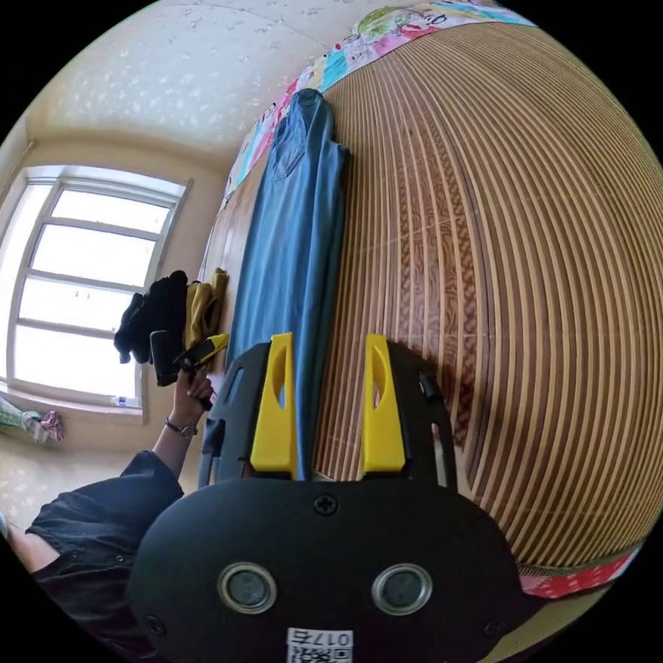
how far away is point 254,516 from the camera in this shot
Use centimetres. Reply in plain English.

Point 254,516 appears at a camera distance of 3.8cm.

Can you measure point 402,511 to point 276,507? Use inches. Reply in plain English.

Between point 402,511 and point 276,507, the distance is 1.2in.

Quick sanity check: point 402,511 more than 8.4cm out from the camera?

no

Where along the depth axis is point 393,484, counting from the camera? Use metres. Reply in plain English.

The distance between the lens and point 393,484 is 0.047m.

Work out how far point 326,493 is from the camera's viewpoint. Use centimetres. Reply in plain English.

In camera coordinates, point 326,493 has a depth of 4.4cm.

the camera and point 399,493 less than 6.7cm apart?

yes

